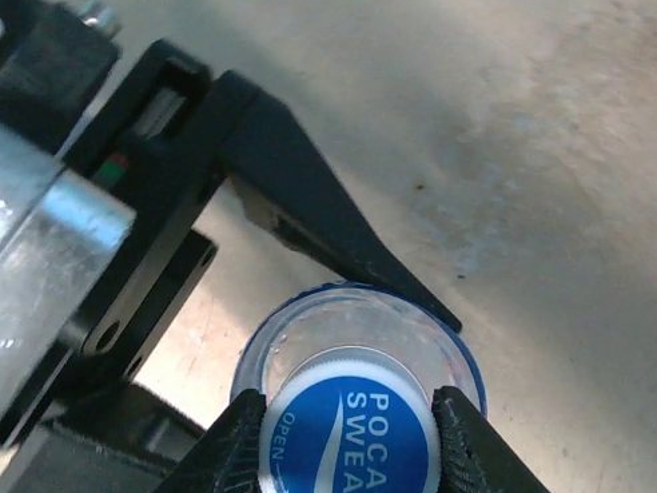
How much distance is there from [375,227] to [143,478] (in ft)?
0.539

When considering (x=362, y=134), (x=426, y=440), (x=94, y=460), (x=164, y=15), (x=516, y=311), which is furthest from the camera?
(x=164, y=15)

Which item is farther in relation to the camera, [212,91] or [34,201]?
[212,91]

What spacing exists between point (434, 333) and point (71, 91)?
0.095m

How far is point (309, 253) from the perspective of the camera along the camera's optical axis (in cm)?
15.4

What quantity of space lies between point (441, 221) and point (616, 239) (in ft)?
0.268

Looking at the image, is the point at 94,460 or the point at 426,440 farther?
the point at 94,460

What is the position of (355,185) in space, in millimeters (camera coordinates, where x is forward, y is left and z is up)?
(258, -14, 30)

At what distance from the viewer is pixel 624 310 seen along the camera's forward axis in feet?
0.768

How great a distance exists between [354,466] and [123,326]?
0.067 m

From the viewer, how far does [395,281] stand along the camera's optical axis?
13.1cm

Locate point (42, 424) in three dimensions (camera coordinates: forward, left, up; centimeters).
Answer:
(10.5, 5.7, -3.5)

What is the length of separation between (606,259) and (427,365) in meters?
0.160

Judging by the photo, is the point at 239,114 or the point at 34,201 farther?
the point at 239,114

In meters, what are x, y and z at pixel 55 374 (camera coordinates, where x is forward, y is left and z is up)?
(0.116, 0.060, -0.028)

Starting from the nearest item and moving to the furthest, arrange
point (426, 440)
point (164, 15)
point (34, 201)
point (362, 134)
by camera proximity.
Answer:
point (34, 201) < point (426, 440) < point (362, 134) < point (164, 15)

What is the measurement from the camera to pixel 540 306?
23.8 centimetres

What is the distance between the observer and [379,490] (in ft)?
0.273

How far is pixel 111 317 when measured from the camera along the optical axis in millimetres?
111

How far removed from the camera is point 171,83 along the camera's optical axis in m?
0.123

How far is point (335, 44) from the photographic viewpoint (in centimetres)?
27.4

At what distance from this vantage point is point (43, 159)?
55 mm

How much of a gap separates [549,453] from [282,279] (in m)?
0.142
